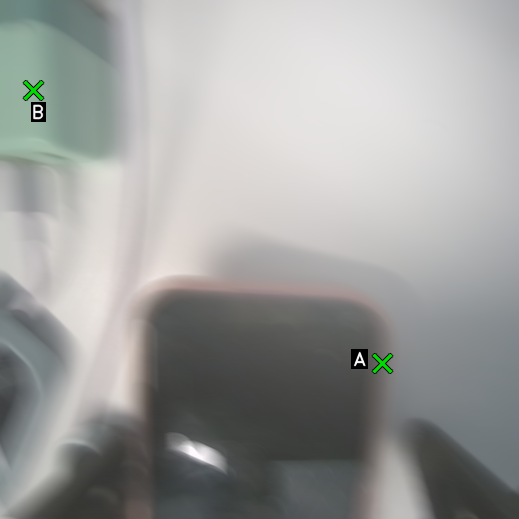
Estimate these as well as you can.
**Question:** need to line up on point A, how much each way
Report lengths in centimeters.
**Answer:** right 3.5 and up 2.5

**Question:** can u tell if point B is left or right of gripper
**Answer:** left

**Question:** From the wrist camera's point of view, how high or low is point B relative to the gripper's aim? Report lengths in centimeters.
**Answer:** up 9.3

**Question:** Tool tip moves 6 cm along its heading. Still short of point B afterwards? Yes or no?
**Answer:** no

